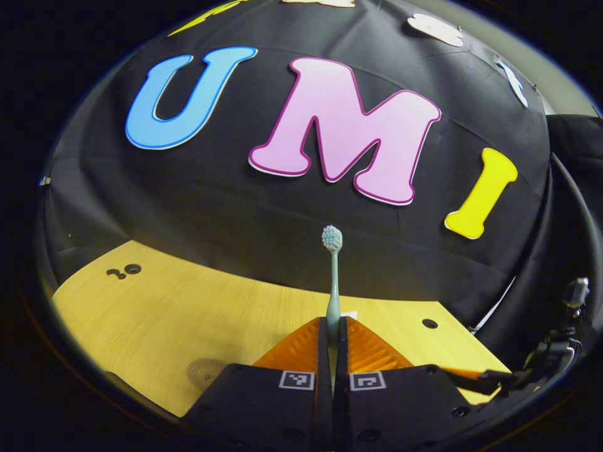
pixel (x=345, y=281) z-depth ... 19.8 inches.
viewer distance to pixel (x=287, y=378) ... 2.4 inches.
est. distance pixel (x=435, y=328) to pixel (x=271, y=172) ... 26.0 inches.
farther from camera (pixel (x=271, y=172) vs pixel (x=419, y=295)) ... Pixel (x=419, y=295).
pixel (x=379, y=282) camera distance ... 19.8 inches.
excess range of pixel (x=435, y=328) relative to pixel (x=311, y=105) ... 4.3 inches.
